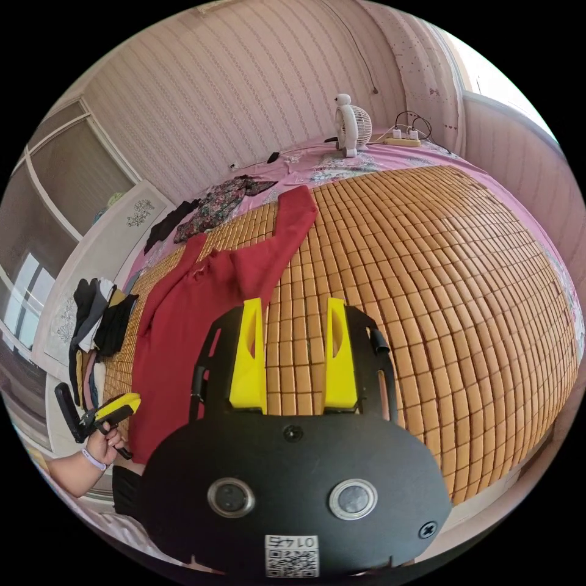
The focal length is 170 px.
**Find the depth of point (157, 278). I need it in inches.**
28.3 in

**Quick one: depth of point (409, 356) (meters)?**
0.213 m

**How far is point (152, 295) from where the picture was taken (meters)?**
0.481 m

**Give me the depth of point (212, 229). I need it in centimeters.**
72.7 cm

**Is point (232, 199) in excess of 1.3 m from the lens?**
no

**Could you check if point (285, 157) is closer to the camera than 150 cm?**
yes

